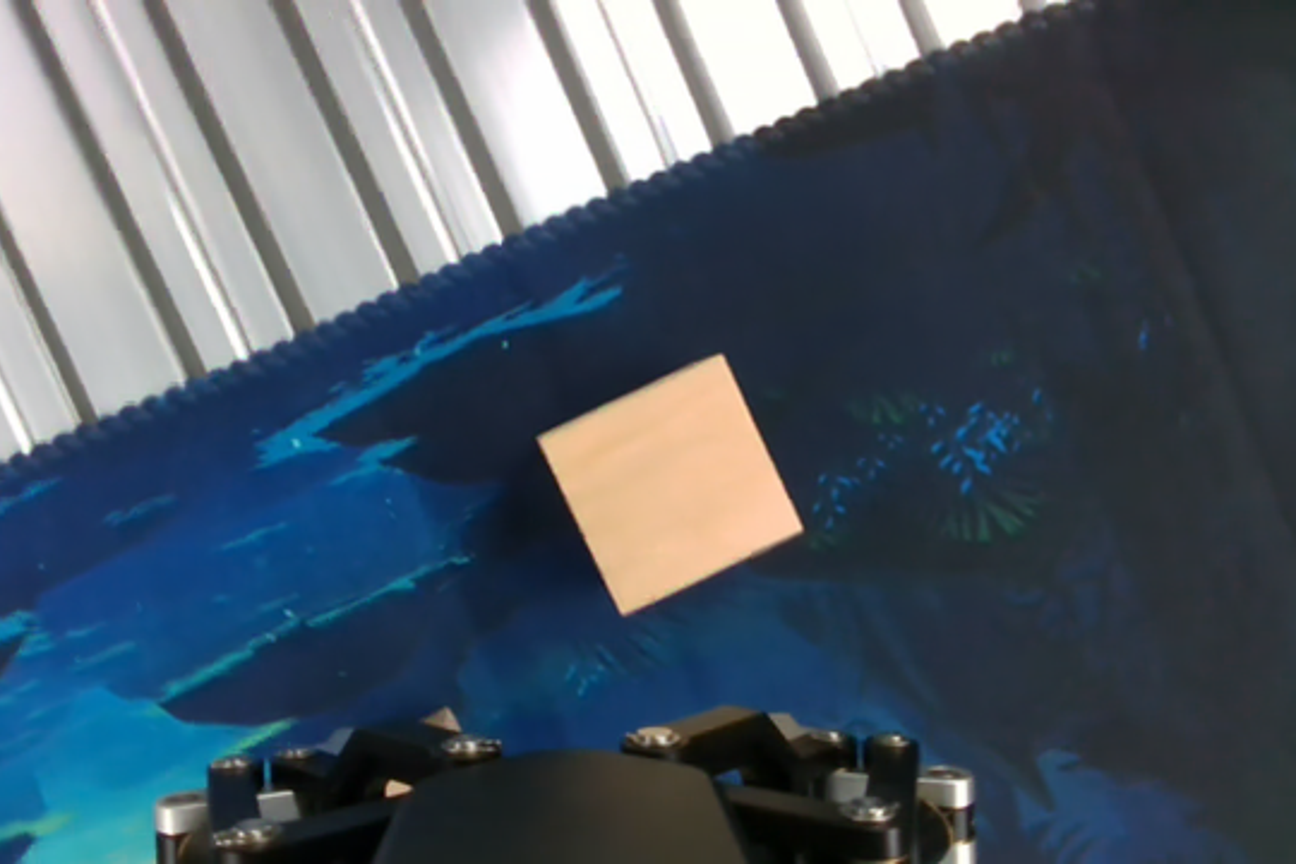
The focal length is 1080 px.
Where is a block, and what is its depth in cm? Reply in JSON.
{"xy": [668, 478], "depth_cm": 32.4}
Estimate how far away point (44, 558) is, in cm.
37.5
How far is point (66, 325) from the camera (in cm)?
37.4
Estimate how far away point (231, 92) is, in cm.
37.4
